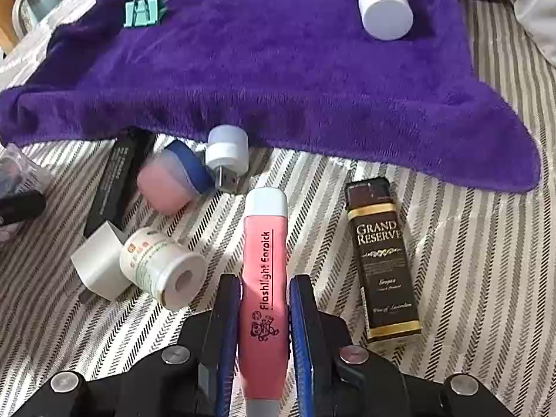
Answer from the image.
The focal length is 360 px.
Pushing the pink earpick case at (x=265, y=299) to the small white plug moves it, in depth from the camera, farther
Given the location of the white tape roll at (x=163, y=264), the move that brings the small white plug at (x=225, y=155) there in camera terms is 23 mm to the left, 49 mm down and 35 mm back.
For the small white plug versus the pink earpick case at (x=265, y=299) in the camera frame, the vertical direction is up.
